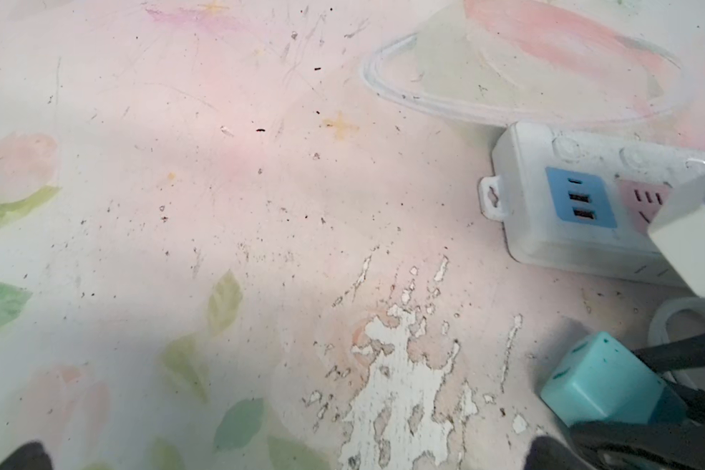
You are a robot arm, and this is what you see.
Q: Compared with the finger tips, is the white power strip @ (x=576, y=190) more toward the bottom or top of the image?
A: Top.
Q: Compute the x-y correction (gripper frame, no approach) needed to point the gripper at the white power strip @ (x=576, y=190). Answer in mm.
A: 164mm right and 44mm down.
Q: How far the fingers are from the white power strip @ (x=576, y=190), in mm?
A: 244mm.
